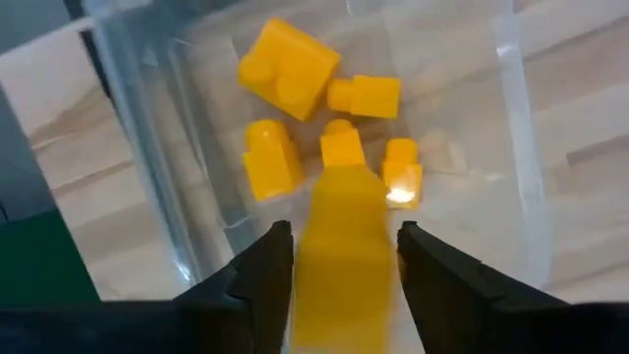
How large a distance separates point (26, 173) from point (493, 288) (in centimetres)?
189.2

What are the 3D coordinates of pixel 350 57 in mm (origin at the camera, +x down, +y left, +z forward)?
(-111, -30, 287)

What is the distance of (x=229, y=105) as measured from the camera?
0.304m

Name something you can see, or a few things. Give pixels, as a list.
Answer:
- yellow block (342, 250)

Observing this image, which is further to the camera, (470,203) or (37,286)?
(37,286)

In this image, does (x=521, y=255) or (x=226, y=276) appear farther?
(x=521, y=255)

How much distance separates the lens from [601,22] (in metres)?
0.265

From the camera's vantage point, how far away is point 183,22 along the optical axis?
11.26 inches

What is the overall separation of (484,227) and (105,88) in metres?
0.380

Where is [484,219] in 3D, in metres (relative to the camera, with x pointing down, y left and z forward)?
(0.037, -0.157, 0.299)

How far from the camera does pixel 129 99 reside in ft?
0.965

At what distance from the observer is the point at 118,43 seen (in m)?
0.281

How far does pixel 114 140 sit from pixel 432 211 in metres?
0.322

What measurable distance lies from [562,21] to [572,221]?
0.583 feet

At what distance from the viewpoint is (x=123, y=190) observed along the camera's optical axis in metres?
0.325

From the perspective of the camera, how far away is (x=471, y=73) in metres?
0.280

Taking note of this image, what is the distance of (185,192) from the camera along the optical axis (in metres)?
0.320

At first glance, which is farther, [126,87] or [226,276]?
[126,87]
